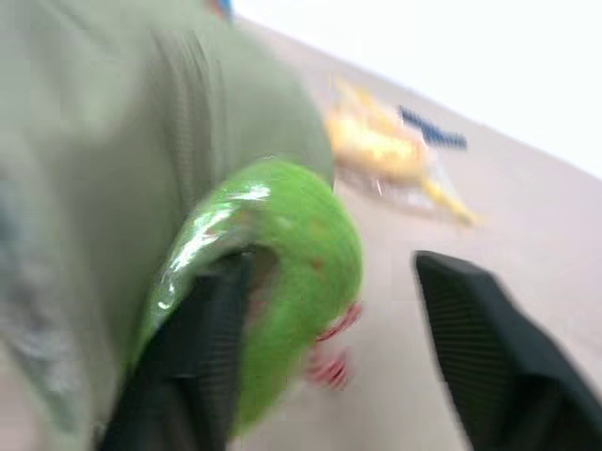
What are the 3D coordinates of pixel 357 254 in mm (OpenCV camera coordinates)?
(18, 8, 108)

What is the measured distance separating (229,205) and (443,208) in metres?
0.298

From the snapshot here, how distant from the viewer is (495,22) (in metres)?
0.508

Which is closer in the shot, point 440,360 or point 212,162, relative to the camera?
point 440,360

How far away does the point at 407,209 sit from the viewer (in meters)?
0.337

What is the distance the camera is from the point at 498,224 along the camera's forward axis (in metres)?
0.356

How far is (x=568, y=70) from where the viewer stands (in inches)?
19.17

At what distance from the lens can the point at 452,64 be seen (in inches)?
22.11

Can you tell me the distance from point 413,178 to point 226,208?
0.280 m

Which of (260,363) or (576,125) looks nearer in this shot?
(260,363)

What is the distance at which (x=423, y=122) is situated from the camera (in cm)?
52.3

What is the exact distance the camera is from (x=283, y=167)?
105mm

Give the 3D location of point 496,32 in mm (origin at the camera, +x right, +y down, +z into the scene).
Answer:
(277, -269, 513)

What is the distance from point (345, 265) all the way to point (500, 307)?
0.041m

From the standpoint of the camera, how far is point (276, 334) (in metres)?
0.097

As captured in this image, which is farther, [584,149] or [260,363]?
[584,149]

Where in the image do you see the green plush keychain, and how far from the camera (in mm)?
[281, 283], 96 mm
